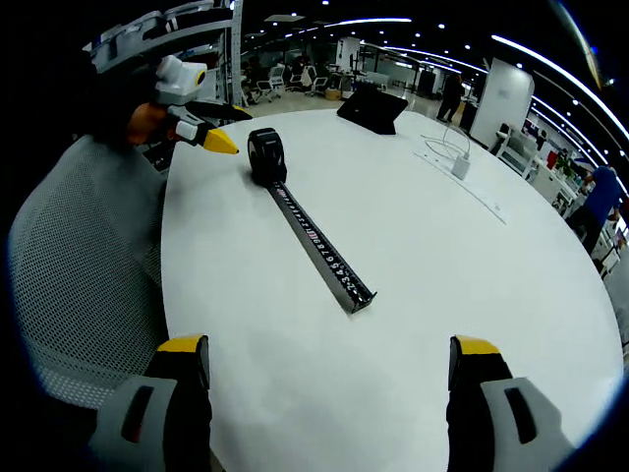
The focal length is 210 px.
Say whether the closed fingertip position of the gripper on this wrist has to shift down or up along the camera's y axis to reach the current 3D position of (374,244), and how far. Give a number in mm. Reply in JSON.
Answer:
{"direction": "up", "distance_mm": 58}

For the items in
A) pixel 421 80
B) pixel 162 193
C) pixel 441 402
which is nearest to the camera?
pixel 441 402

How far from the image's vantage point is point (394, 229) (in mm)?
280

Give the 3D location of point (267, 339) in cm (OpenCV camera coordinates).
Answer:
(-5.0, 9.1, 17.4)

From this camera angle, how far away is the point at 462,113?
3.880 metres

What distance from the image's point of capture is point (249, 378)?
147 millimetres

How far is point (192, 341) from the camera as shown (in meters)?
0.087

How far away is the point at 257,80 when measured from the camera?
3425 millimetres

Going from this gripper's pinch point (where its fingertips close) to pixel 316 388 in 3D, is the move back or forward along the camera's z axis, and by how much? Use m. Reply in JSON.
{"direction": "forward", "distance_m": 0.022}

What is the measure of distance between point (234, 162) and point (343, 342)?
0.385 m

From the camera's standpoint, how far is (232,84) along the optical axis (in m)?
0.779

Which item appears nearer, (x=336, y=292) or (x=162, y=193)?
(x=336, y=292)

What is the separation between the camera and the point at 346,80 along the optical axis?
3831 mm

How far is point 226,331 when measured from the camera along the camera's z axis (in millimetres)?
173

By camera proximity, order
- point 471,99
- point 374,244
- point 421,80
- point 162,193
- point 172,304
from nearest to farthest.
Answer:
point 172,304 → point 374,244 → point 162,193 → point 471,99 → point 421,80

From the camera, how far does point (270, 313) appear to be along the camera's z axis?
0.629 feet

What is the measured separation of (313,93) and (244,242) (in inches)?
210.33

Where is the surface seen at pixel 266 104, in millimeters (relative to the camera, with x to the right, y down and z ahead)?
(-1127, -2779, 3479)

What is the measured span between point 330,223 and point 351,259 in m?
0.062

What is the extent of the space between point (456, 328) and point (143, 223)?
467 millimetres

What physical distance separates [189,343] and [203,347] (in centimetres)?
1.0

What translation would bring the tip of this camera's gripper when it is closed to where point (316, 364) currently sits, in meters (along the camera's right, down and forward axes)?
(-0.009, 0.047, 0.037)

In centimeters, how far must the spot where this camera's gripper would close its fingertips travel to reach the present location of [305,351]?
6.1

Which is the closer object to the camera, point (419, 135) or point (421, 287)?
point (421, 287)

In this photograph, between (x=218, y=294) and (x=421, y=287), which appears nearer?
(x=218, y=294)

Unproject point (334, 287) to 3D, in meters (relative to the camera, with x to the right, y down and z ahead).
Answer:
(0.012, 0.046, 0.207)

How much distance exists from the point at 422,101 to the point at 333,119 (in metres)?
5.815
